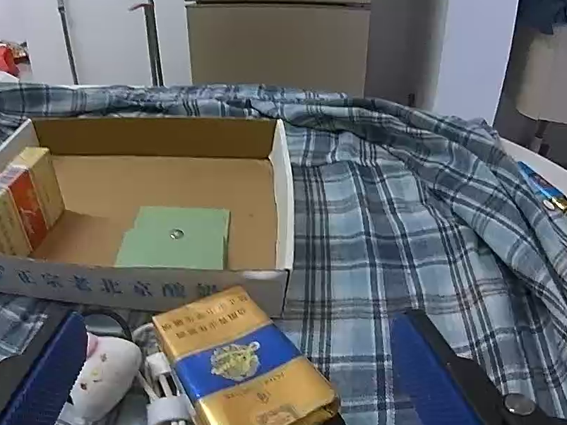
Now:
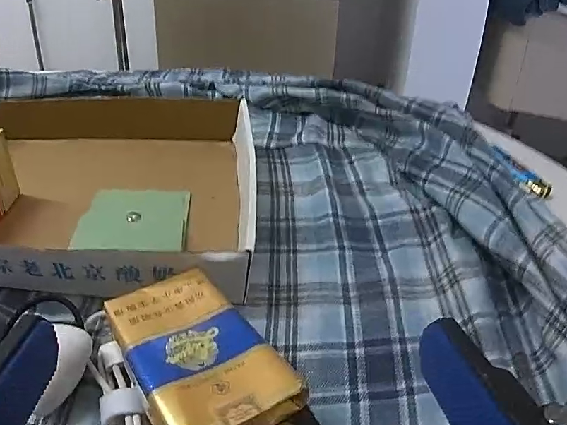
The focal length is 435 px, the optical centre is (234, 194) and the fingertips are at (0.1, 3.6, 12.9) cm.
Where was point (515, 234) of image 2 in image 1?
[537, 252]
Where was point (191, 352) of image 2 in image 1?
[234, 364]
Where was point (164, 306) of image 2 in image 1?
[209, 321]
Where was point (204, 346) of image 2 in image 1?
[246, 359]
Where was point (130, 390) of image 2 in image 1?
[177, 398]
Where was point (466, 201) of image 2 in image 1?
[491, 220]
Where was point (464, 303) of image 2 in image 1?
[487, 318]
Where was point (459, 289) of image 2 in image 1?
[482, 306]
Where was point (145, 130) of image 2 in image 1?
[184, 148]
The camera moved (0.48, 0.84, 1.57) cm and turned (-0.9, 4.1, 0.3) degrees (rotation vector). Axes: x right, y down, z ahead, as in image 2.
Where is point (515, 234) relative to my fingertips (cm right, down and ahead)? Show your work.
In image 1: (537, 252)
Lens distortion: too large to triangulate
Depth by eye ≈ 23.3 cm
Right of the camera ≈ 17.7 cm
Down from the camera ≈ 2.5 cm
Offset = (right, down, depth) - fingertips = (17.7, 2.5, 23.3) - (0.1, 3.6, 12.9) = (17.6, -1.1, 10.4) cm
Is that point where the fingertips would close? no
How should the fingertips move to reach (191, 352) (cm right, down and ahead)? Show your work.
In image 1: (234, 364)
Lens distortion: too large to triangulate
Depth by eye ≈ 16.6 cm
Right of the camera ≈ -1.7 cm
Down from the camera ≈ 6.3 cm
Offset = (right, down, depth) - fingertips = (-1.7, 6.3, 16.6) - (0.1, 3.6, 12.9) = (-1.8, 2.7, 3.7) cm
Is that point where the fingertips would close? no
